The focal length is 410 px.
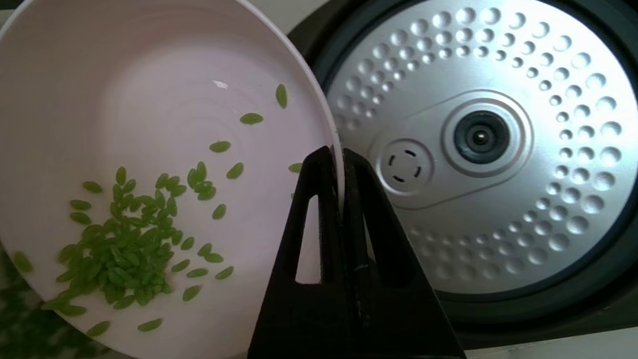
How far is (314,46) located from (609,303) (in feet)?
0.77

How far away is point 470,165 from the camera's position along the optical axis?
0.26 metres

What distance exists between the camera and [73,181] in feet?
0.54

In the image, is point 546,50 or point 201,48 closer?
point 201,48

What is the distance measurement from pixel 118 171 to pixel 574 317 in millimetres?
264

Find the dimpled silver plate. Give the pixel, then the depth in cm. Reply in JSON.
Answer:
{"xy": [490, 141], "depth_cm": 26.0}

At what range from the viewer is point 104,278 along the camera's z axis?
166 millimetres

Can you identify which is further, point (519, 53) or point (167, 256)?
point (519, 53)

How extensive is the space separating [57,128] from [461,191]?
22.8 centimetres

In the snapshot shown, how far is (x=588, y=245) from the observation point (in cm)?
24.9

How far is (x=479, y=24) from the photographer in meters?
0.25

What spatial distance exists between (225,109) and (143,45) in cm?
4.0

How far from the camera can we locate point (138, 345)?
0.16 meters

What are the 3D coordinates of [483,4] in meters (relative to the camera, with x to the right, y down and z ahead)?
(0.097, -0.104, 0.244)

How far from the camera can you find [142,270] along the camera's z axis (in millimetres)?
171

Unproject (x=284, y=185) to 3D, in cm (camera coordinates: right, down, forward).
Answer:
(-1.4, 0.2, 16.9)

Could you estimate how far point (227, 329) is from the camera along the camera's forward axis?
0.16 meters

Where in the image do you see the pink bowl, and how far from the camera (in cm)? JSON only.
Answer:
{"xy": [132, 109], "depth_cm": 16.9}
